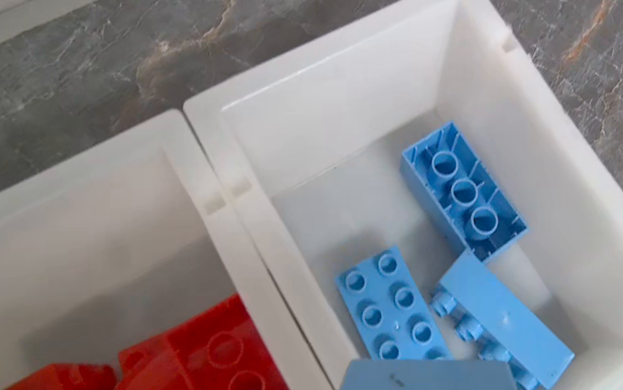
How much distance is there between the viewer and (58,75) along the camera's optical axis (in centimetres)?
28.3

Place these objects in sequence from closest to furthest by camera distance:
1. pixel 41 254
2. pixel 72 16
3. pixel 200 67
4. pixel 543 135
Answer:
pixel 543 135 → pixel 41 254 → pixel 200 67 → pixel 72 16

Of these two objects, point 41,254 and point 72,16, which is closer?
point 41,254

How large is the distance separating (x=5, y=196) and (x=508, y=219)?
7.29 inches

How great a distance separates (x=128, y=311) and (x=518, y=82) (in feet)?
0.639

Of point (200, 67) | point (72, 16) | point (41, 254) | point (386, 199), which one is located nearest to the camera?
point (41, 254)

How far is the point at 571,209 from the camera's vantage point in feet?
0.523

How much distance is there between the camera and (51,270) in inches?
7.79

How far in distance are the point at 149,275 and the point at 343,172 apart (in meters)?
0.101

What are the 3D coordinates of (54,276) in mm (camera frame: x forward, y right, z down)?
(203, -94, 31)

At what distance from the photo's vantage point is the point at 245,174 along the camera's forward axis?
0.530ft

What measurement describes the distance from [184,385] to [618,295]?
170mm

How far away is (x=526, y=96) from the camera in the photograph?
162 millimetres

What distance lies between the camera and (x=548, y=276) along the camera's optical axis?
7.84 inches

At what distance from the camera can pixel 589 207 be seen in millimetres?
149

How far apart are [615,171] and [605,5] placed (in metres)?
0.108

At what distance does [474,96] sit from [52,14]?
0.237 meters

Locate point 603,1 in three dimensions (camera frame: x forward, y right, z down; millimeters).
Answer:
(262, 185, -117)

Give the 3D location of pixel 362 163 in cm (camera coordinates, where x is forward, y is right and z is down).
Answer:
(23.7, 2.8, -1.5)

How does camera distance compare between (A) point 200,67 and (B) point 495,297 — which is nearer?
(B) point 495,297

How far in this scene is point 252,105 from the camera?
0.174m

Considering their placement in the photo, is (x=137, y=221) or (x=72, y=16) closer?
(x=137, y=221)

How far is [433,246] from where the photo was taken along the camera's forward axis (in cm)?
21.7
